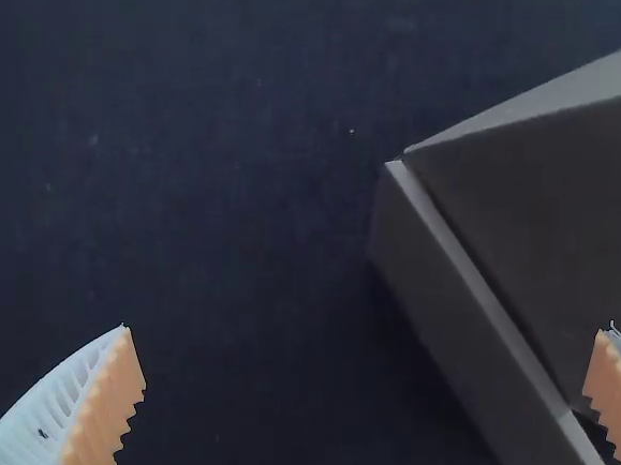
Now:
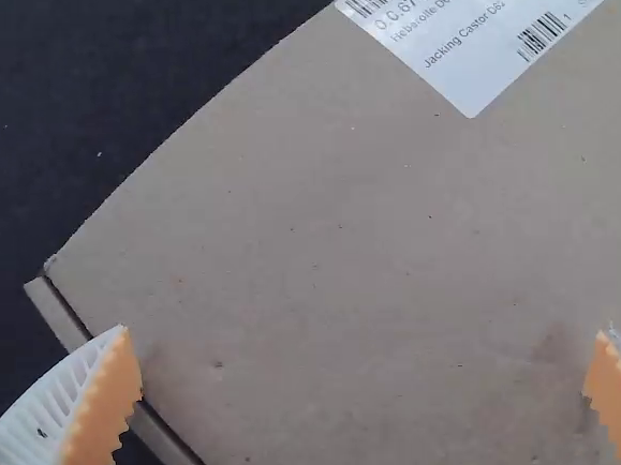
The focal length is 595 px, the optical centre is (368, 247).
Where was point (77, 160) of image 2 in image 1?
[329, 129]
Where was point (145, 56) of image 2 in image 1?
[395, 72]
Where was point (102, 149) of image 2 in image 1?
[354, 127]
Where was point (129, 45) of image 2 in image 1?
[381, 59]
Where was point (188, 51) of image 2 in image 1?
[430, 80]
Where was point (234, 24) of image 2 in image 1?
[466, 71]
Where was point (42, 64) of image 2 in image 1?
[298, 47]
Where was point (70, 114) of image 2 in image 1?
[325, 93]
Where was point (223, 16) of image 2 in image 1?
[458, 63]
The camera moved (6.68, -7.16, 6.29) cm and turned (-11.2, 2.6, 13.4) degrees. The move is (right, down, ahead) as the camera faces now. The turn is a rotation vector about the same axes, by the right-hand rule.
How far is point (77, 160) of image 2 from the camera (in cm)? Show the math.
Same point in image 1: (329, 129)
Lens distortion: too large to triangulate
Estimated depth ≈ 21.3 cm
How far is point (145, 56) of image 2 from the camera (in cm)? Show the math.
Same point in image 1: (395, 72)
Lens distortion: too large to triangulate
Estimated depth ≈ 22.3 cm
